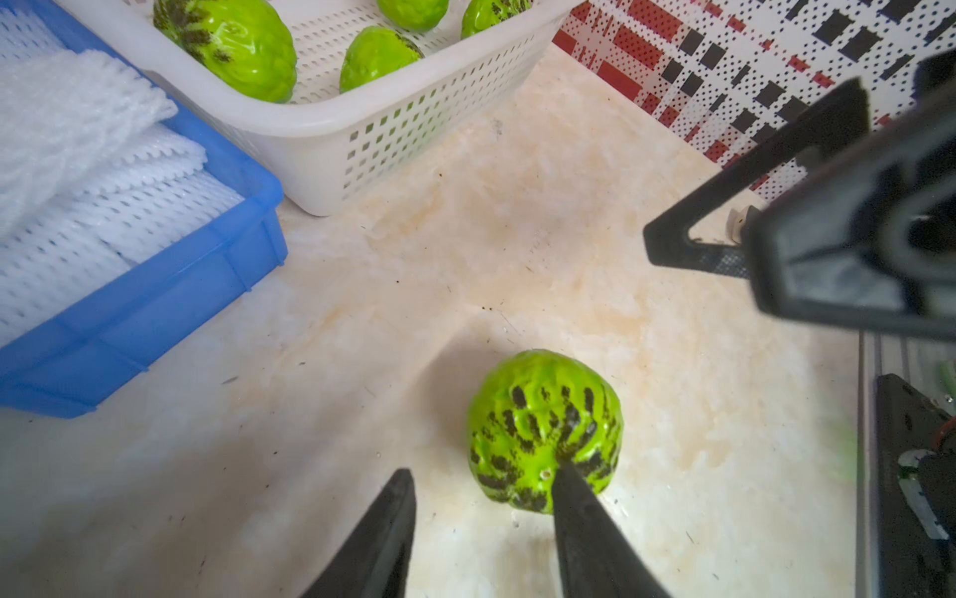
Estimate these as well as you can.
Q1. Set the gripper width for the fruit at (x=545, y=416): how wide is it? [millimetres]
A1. I'd put it at 67 mm.

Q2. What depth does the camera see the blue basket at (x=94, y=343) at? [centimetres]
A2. I'd estimate 13.0 cm.

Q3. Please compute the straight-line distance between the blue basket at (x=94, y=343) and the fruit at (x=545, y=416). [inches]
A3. About 7.1 in apart.

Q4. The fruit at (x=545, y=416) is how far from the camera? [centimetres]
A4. It's roughly 13.9 cm from the lens.

